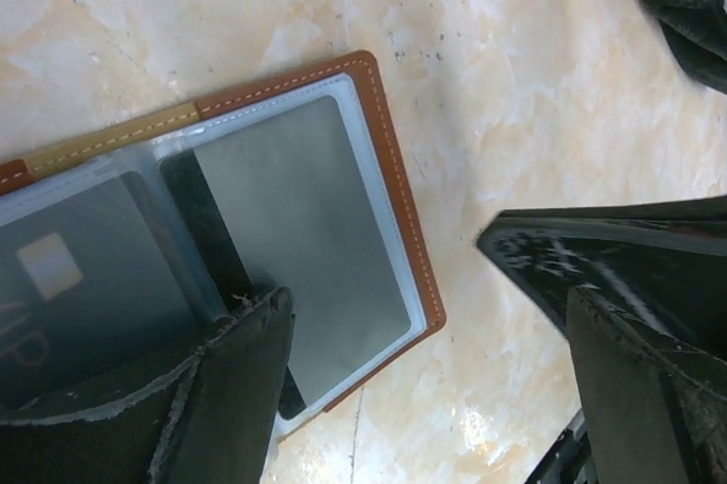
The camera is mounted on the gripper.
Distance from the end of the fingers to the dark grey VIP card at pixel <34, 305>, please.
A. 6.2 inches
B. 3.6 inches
B.
